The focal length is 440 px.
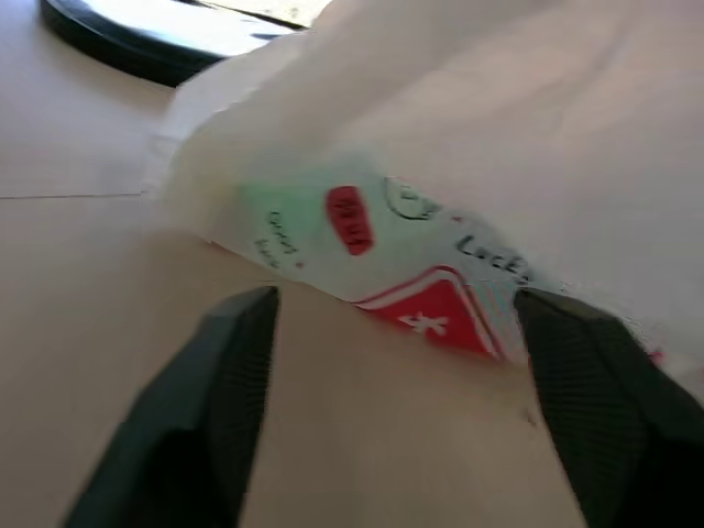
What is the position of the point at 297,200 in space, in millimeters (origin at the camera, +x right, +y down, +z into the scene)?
(-21, -25, 173)

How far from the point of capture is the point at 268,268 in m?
0.21

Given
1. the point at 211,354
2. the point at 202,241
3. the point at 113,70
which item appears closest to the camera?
the point at 211,354

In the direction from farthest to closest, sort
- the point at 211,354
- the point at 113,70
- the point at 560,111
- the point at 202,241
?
the point at 113,70, the point at 202,241, the point at 560,111, the point at 211,354

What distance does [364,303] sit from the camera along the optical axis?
0.20m

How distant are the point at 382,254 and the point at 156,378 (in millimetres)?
126

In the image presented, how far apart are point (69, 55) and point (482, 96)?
351mm

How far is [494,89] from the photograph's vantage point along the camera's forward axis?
0.14m

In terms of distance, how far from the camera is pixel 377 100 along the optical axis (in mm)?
150

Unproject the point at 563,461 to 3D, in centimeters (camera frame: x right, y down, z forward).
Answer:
(3.8, 3.5, 7.7)

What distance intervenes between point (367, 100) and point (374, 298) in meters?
0.09

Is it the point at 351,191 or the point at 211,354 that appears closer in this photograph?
the point at 211,354

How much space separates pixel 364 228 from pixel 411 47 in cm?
6.7

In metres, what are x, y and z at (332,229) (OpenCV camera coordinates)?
(-0.008, -0.015, 0.178)

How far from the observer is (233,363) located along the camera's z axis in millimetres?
68

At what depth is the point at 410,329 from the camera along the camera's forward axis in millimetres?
217

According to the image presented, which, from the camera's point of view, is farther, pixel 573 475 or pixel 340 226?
pixel 340 226

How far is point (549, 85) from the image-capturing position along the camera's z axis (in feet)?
0.47

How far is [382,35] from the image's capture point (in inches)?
5.50

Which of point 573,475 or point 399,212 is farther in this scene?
point 399,212

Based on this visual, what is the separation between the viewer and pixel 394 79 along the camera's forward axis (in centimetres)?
14.6

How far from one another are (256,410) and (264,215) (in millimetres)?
112

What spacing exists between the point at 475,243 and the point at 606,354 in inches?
3.93
